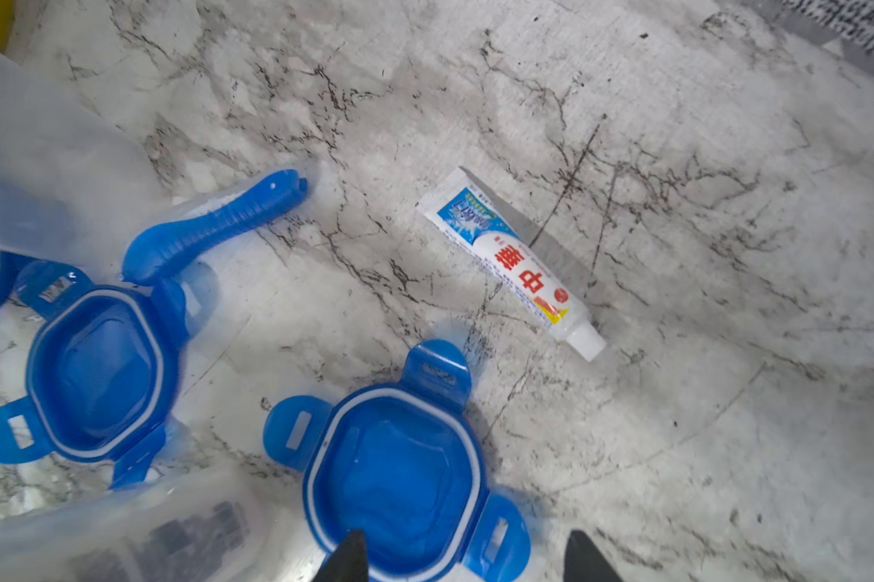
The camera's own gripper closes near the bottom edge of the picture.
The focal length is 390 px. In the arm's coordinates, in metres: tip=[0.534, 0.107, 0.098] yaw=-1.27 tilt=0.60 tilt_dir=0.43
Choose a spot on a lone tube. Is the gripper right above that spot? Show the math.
Lone tube: at (513, 265)
Where the gripper would land: (486, 480)
Error right in the picture ≈ 0.012 m
Error up in the picture ≈ 0.089 m
Picture right, in the arm's axes = (cos(yaw), sin(yaw)) = (cos(-1.27), sin(-1.27)) = (0.296, -0.955)
Picture up, in the arm's axes = (-sin(yaw), cos(yaw)) = (0.955, 0.296)
Move = error right * picture right + error up * picture up = 0.012 * (0.296, -0.955) + 0.089 * (0.955, 0.296) = (0.089, 0.015) m
Goal = tip + move = (0.534, 0.107) + (0.089, 0.015) = (0.623, 0.122) m
Length of the move = sqrt(0.089^2 + 0.015^2) = 0.090 m
Lined up (within 0.02 m)? 0.090 >= 0.02, so no
